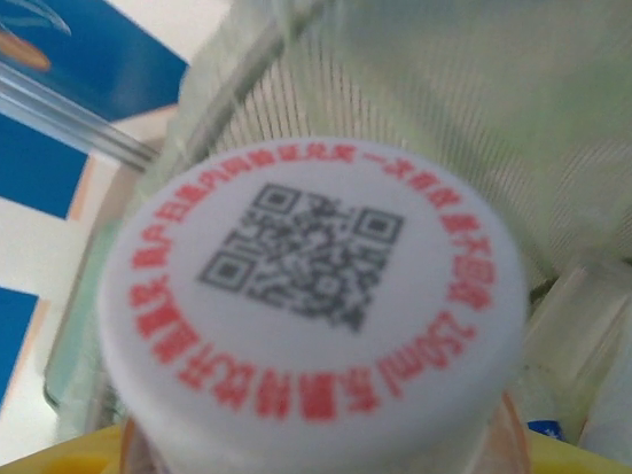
Give the two-axis move, ignoring depth, that centers the gripper on the white bottle cap at pixel (313, 298). Reply in plain English. Pointing the fingers straight at the white bottle cap at pixel (313, 298) calls for a shift of 1 mm left and 44 mm up.
